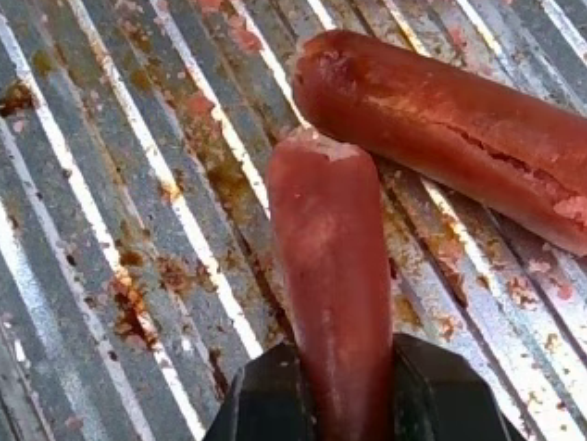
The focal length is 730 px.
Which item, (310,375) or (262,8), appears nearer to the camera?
(310,375)

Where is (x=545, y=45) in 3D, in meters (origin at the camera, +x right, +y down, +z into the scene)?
(0.044, -0.030, 0.131)

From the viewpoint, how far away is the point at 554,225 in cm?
10.7

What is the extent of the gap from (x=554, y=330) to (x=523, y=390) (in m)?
0.011

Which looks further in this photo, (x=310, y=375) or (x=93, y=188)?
(x=93, y=188)

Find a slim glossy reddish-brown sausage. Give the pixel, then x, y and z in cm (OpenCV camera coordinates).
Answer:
[337,304], at (0.6, 1.1, 9.2)

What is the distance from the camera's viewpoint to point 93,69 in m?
0.123

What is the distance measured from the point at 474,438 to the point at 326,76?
6.1 centimetres

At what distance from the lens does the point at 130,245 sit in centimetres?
11.1

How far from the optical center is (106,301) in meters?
0.107

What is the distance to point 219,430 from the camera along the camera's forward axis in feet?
0.253

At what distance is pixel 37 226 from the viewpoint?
4.37 inches

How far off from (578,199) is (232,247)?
5.1cm

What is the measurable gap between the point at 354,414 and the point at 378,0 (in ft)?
0.255

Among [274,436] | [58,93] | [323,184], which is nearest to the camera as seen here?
[274,436]

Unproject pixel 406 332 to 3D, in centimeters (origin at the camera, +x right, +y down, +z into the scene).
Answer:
(1.7, 1.7, 10.9)

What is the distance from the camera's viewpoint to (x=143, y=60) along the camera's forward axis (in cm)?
12.5

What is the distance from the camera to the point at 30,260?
0.357 ft
